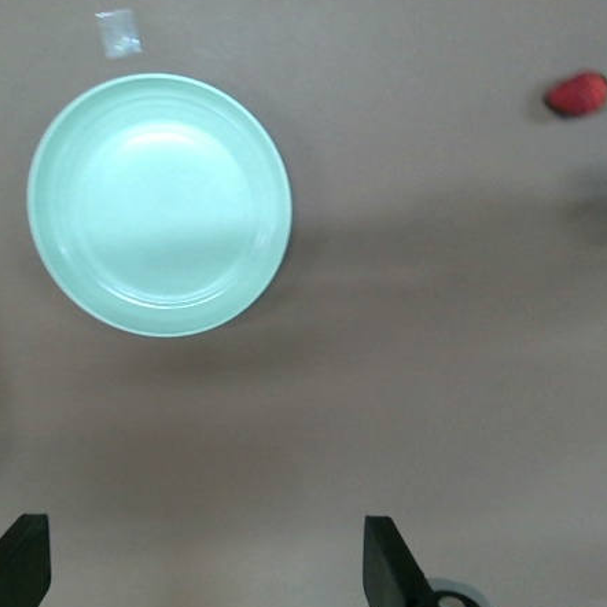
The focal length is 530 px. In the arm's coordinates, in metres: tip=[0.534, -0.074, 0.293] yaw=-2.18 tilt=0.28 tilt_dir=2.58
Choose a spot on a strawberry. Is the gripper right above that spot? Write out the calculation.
Strawberry: at (584, 94)
Going straight down, the gripper lands at: (223, 274)
Gap right in the picture ≈ 0.267 m
Gap up in the picture ≈ 0.133 m
Picture right, in the arm's axes = (cos(yaw), sin(yaw)) = (cos(-2.18), sin(-2.18)) = (-0.572, -0.820)
Picture up, in the arm's axes = (-sin(yaw), cos(yaw)) = (0.820, -0.572)
Move = gap right × picture right + gap up × picture up = 0.267 × (-0.572, -0.820) + 0.133 × (0.820, -0.572) = (-0.044, -0.295) m
Target = tip + move = (0.534, -0.074) + (-0.044, -0.295) = (0.490, -0.369) m
Length of the move = √((-0.044)² + (-0.295)²) = 0.298 m
Lined up (within 0.02 m)? 0.298 ≥ 0.02, so no
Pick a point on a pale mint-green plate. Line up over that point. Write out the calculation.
Pale mint-green plate: at (159, 203)
Going straight down, the gripper lands at: (223, 274)
Gap right in the picture ≈ -0.048 m
Gap up in the picture ≈ 0.057 m
Picture right, in the arm's axes = (cos(yaw), sin(yaw)) = (cos(-2.18), sin(-2.18)) = (-0.572, -0.820)
Picture up, in the arm's axes = (-sin(yaw), cos(yaw)) = (0.820, -0.572)
Move = gap right × picture right + gap up × picture up = -0.048 × (-0.572, -0.820) + 0.057 × (0.820, -0.572) = (0.074, 0.007) m
Target = tip + move = (0.534, -0.074) + (0.074, 0.007) = (0.608, -0.067) m
Length of the move = √(0.074² + 0.007²) = 0.074 m
Lined up before the move (within 0.02 m)? 0.074 ≥ 0.02, so no
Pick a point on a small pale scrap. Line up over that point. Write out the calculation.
Small pale scrap: at (120, 37)
Going straight down, the gripper lands at: (223, 274)
Gap right in the picture ≈ -0.071 m
Gap up in the picture ≈ 0.176 m
Picture right, in the arm's axes = (cos(yaw), sin(yaw)) = (cos(-2.18), sin(-2.18)) = (-0.572, -0.820)
Picture up, in the arm's axes = (-sin(yaw), cos(yaw)) = (0.820, -0.572)
Move = gap right × picture right + gap up × picture up = -0.071 × (-0.572, -0.820) + 0.176 × (0.820, -0.572) = (0.185, -0.042) m
Target = tip + move = (0.534, -0.074) + (0.185, -0.042) = (0.719, -0.116) m
Length of the move = √(0.185² + (-0.042)²) = 0.190 m
Lined up before the move (within 0.02 m)? 0.190 ≥ 0.02, so no
